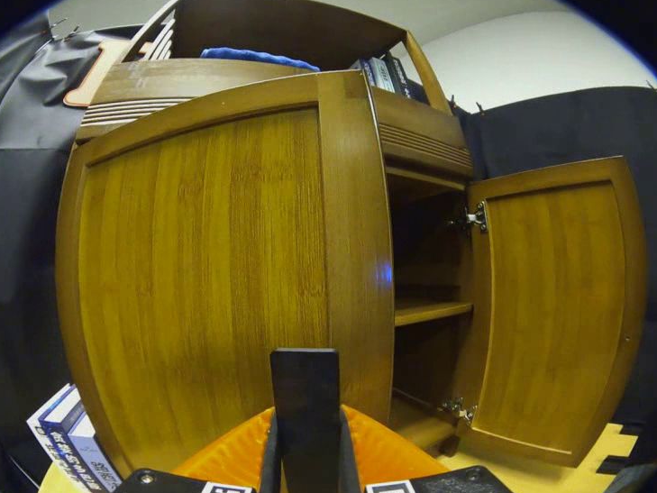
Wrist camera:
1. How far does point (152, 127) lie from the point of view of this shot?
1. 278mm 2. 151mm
2
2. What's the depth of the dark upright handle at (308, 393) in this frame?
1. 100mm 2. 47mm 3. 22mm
1
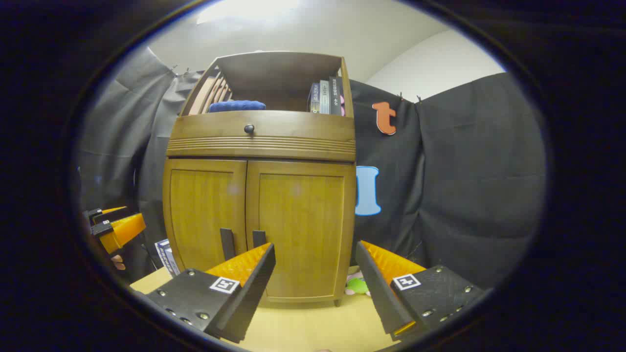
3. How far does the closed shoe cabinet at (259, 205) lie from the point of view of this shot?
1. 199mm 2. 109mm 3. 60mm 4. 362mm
4
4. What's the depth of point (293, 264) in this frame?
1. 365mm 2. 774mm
1
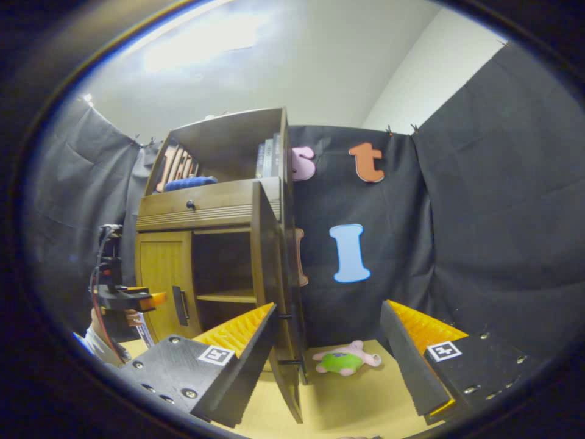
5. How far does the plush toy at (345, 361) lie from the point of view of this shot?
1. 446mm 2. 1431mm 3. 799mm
1
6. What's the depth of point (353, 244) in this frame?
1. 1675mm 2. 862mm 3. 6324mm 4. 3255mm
2
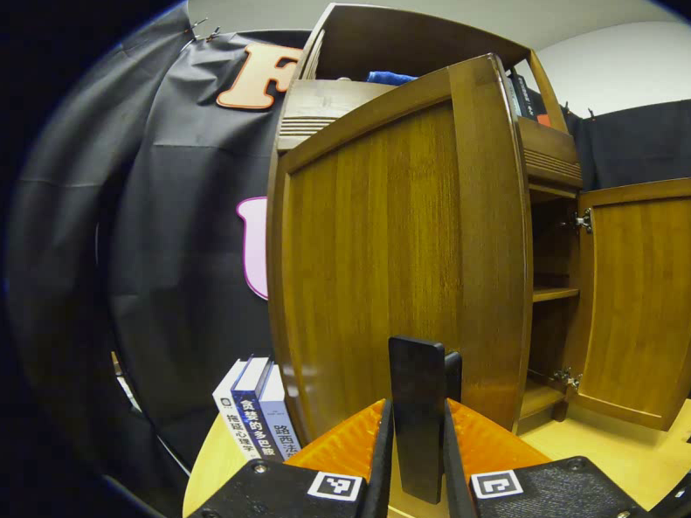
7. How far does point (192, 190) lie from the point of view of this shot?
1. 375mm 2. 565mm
2
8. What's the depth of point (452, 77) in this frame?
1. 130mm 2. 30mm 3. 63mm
1
